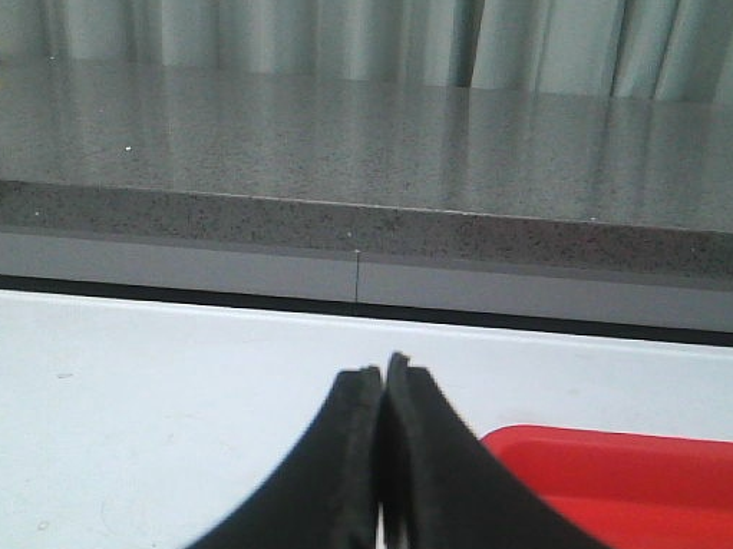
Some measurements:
1. How far does the camera sit from the red tray at (610, 476), in meters?
0.387 m.
2. Distance of the spot at pixel (43, 39) from the lens, in meters?
1.163 m.
3. farther from camera: the spot at pixel (99, 303) than the spot at pixel (83, 419)?
Yep.
4. Can you tell how far the spot at pixel (75, 161) is from the camera, in meters?
0.610 m.
5. How far is the spot at pixel (385, 70) from where the picture was taken, in meters?
1.122 m.
6. Report the depth value at the spot at pixel (251, 328). [meters]
0.551 m.
7. What's the spatial distance between the spot at pixel (251, 328) and the red tray at (610, 476), in meters?
0.285 m.
